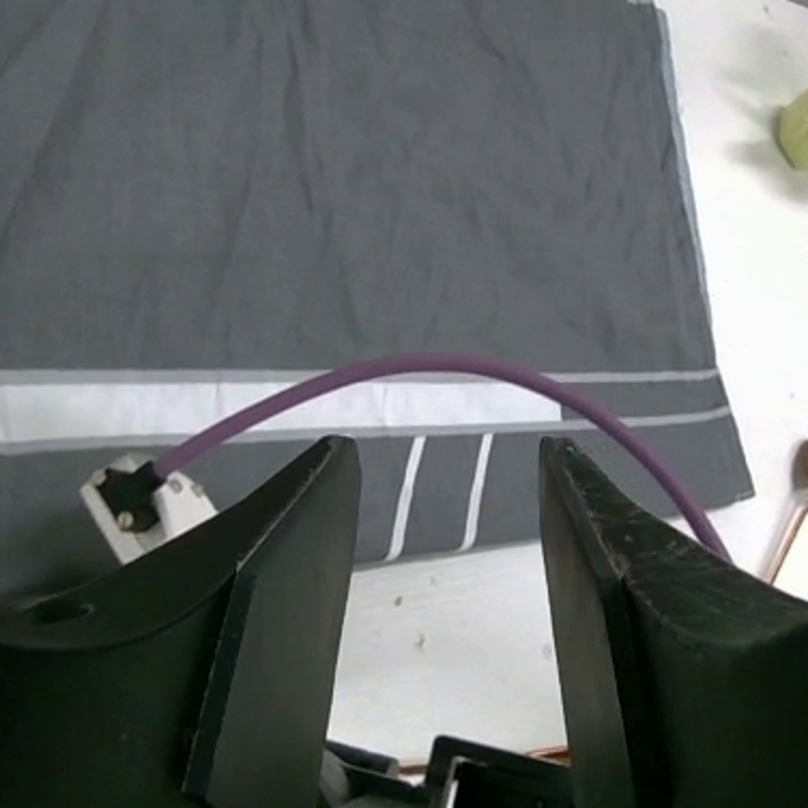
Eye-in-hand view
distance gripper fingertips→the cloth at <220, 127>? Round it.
Estimated at 35 cm.
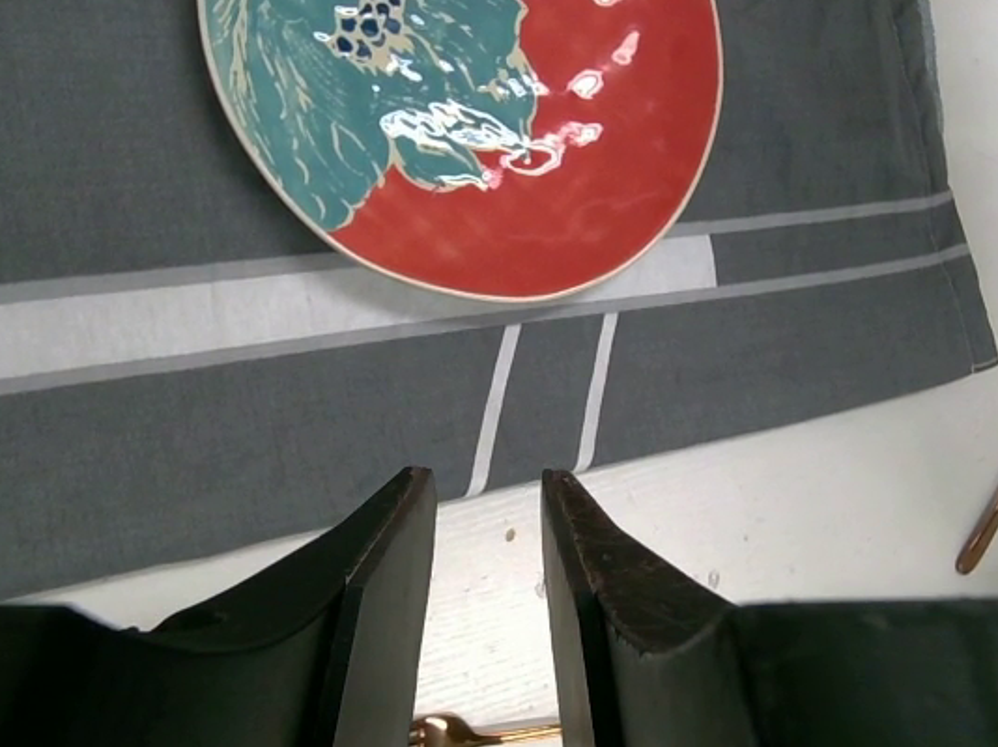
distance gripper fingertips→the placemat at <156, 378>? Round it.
Estimated at 17 cm.
